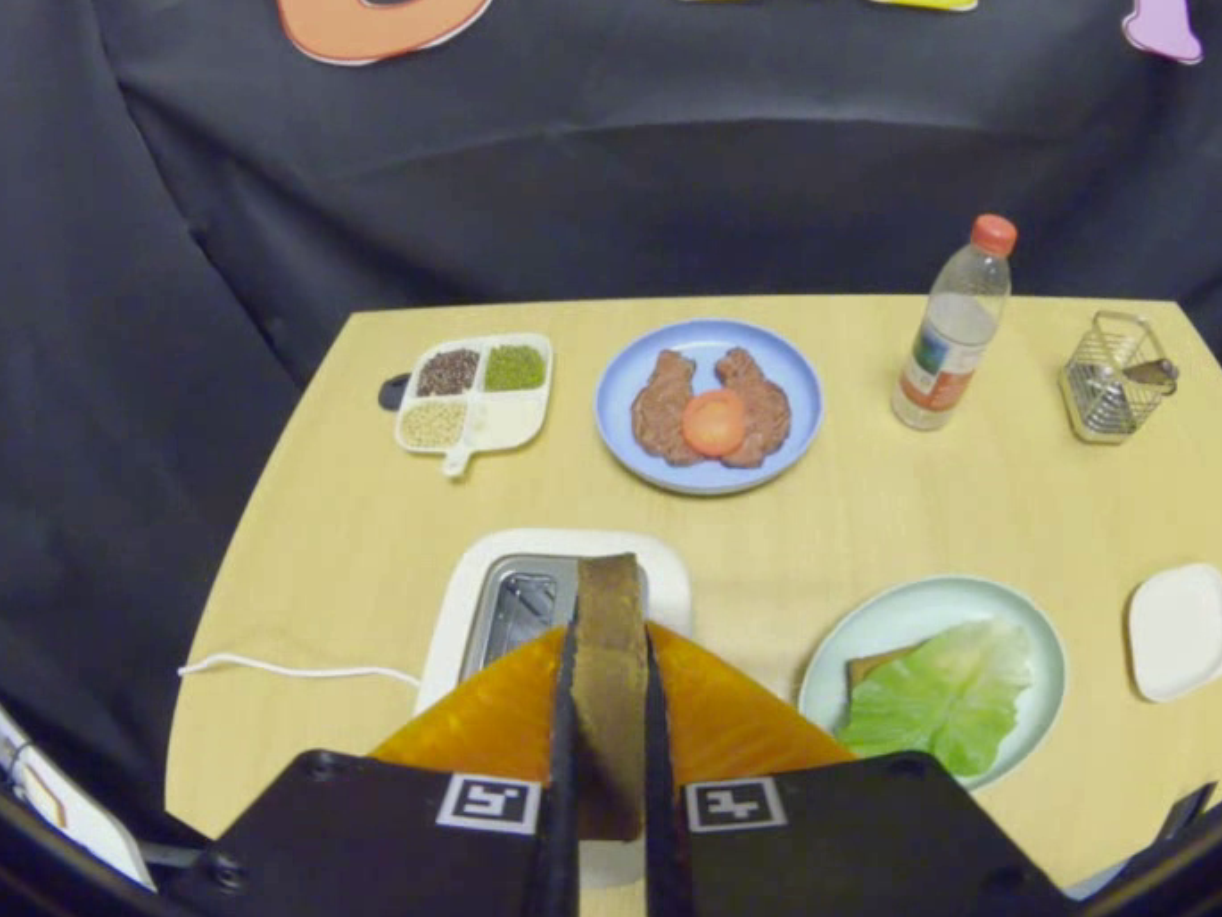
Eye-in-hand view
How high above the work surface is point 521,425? 0.016 meters
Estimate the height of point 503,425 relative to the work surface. 0.017 meters
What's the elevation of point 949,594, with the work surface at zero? 0.024 meters
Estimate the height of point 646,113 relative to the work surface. 0.209 meters
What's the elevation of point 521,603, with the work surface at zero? 0.162 meters
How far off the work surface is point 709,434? 0.026 meters
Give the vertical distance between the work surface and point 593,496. 0.000 meters
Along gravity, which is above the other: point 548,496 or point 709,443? Point 709,443
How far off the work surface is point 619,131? 0.187 meters
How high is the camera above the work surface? 0.438 meters
